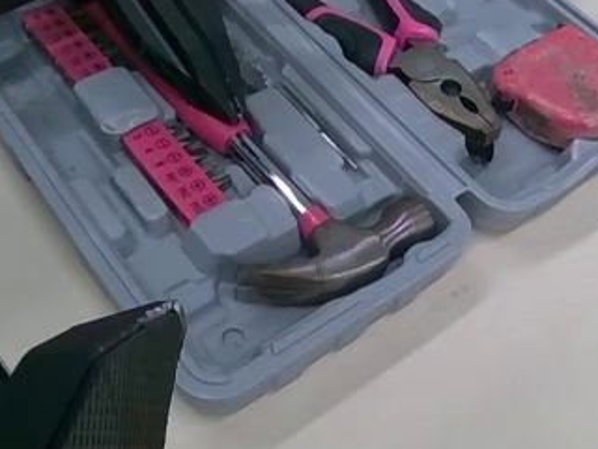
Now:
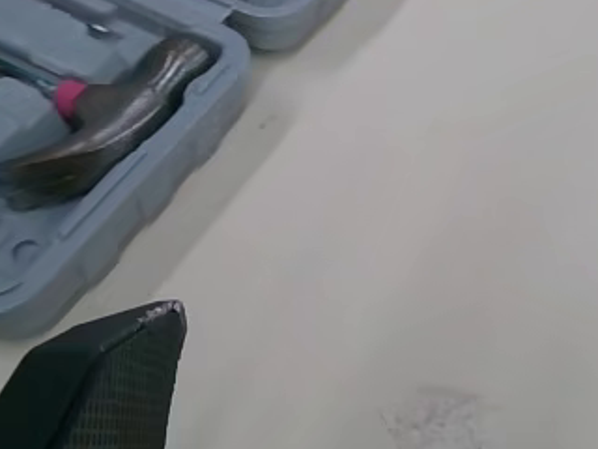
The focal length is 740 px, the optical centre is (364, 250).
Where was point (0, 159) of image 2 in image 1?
[244, 261]
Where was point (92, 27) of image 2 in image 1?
[346, 160]
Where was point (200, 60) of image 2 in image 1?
[426, 226]
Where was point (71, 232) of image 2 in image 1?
[281, 349]
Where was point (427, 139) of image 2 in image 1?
[593, 362]
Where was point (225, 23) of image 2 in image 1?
[457, 199]
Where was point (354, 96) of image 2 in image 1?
[542, 297]
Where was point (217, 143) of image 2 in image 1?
[415, 299]
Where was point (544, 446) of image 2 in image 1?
out of view
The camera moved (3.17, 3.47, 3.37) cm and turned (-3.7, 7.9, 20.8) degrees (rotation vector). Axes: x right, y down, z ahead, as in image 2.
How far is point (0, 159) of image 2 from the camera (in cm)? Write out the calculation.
Same point in image 1: (244, 261)
Lens distortion: small
Corrected for the turn = (244, 261) rotated by (3.7, -7.9, -20.8) degrees = (142, 276)
Parallax in x = 142 - 0 = 142 px
Pixels from centre = 142 - 364 = -222 px
Depth = (focal length * move right - pixels from centre * move ahead) / parallax = (740 * 3.17 - (-222) * 3.37) / 142 = (2345.8 - (-748.14)) / 142 = 3093.94 / 142 = 21.8 cm
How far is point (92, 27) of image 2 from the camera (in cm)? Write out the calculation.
Same point in image 1: (346, 160)
Lens distortion: small
Corrected for the turn = (346, 160) rotated by (3.7, -7.9, -20.8) degrees = (204, 141)
Parallax in y = 141 - 27 = 114 px
Pixels from centre = 141 - 250 = -109 px
Depth = (focal length * move down - pixels from centre * move ahead) / parallax = (740 * 3.47 - (-109) * 3.37) / 114 = (2567.8 - (-367.33)) / 114 = 2935.13 / 114 = 25.7 cm
